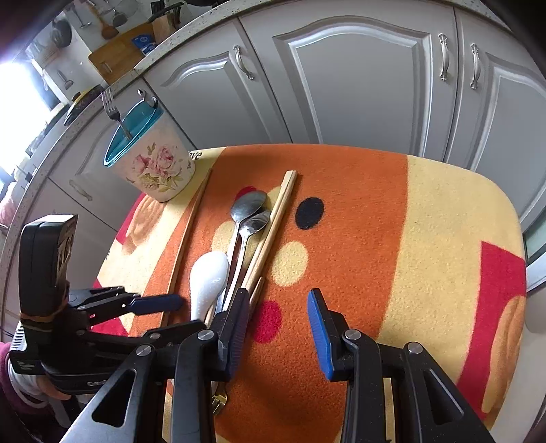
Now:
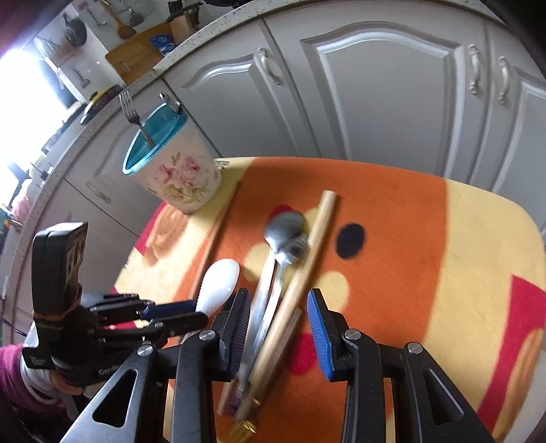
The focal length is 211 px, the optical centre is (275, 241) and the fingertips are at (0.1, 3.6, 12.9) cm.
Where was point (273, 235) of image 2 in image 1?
[238, 213]
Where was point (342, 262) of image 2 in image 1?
[301, 232]
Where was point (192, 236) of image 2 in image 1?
[167, 222]
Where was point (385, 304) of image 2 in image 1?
[344, 269]
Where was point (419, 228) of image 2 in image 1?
[377, 199]
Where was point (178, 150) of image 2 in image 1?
[154, 141]
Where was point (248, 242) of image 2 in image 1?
[216, 221]
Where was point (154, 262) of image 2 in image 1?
[133, 250]
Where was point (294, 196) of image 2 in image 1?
[259, 178]
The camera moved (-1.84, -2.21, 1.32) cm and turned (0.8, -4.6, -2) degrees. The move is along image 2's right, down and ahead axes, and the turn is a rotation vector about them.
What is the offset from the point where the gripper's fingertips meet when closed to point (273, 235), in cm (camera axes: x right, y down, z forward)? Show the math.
In image 1: (238, 213)
Lens distortion: small
With the camera's turn undone = (238, 213) rotated by (-0.8, 4.6, 2) degrees = (256, 215)
Shift in y = 215 − 235 = -20 px
Pixels from centre = 215 − 241 = -26 px
Depth = (focal length × move down − pixels from centre × move ahead) / shift = (211 × (-2.21) − (-26) × 1.32) / (-20) = (-466.31 − (-34.32)) / (-20) = -431.99 / (-20) = 21.6 cm
Right of the camera = (x − centre x) × depth / focal length = (273 − 275) × 21.6 / 211 = -0.2 cm
Down from the camera = (y − centre y) × depth / focal length = (235 − 241) × 21.6 / 211 = -0.6 cm
From the fingertips = (right, down, depth) − fingertips = (-0.2, -0.6, 21.6) − (0.1, 3.6, 12.9) = (-0.3, -4.2, 8.7) cm
Would closing now pinch that exact spot? no
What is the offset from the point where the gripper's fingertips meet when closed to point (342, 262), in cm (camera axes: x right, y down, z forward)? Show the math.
In image 1: (301, 232)
Lens distortion: small
With the camera's turn undone = (301, 232) rotated by (-0.8, 4.6, 2) degrees = (319, 236)
Shift in y = 236 − 262 = -26 px
Pixels from centre = 236 − 241 = -5 px
Depth = (focal length × move down − pixels from centre × move ahead) / shift = (211 × (-2.21) − (-5) × 1.32) / (-26) = (-466.31 − (-6.6)) / (-26) = -459.71 / (-26) = 17.7 cm
Right of the camera ≈ 5.9 cm
Down from the camera ≈ 1.8 cm
From the fingertips = (right, down, depth) − fingertips = (5.9, 1.8, 17.7) − (0.1, 3.6, 12.9) = (5.8, -1.8, 4.8) cm
Would closing now pinch that exact spot? no
